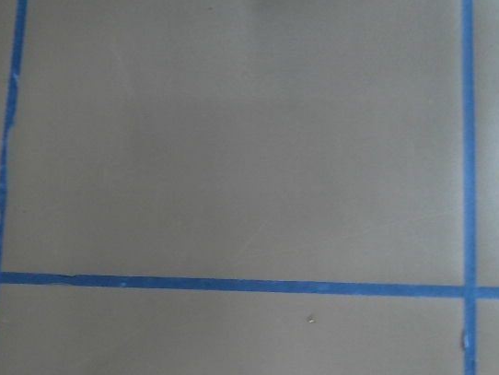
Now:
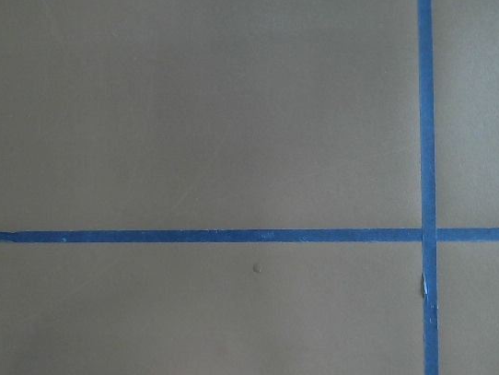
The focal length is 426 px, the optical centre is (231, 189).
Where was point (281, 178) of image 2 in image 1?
[336, 234]
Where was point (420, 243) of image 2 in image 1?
[462, 300]
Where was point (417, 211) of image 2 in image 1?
[460, 270]
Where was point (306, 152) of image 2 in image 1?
[360, 211]
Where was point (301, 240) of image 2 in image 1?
[354, 293]
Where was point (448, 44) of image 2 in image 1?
[488, 122]
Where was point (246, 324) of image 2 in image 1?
[300, 372]
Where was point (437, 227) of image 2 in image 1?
[477, 285]
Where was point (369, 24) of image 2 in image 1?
[419, 99]
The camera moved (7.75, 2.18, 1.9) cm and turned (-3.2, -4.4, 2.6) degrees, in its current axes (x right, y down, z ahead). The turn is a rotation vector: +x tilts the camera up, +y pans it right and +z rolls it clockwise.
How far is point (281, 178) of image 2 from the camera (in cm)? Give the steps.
Same point in image 1: (336, 234)
Lens distortion: small
With the camera's turn undone = (336, 234) rotated by (3.2, 4.4, -2.6) degrees = (372, 205)
Shift in x = 372 - 281 = 91 px
Pixels from centre = 372 - 231 = 141 px
Depth = (focal length × move right - pixels from centre × move ahead) / shift = (426 × 7.75 - 141 × 1.9) / 91 = (3301.5 - 267.9) / 91 = 3033.6 / 91 = 33.3 cm
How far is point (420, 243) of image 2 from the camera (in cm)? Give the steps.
Same point in image 1: (462, 300)
Lens distortion: small
With the camera's turn undone = (462, 300) rotated by (3.2, 4.4, -2.6) degrees = (507, 268)
Shift in x = 507 - 420 = 87 px
Pixels from centre = 507 - 231 = 276 px
Depth = (focal length × move right - pixels from centre × move ahead) / shift = (426 × 7.75 - 276 × 1.9) / 87 = (3301.5 - 524.4) / 87 = 2777.1 / 87 = 31.9 cm
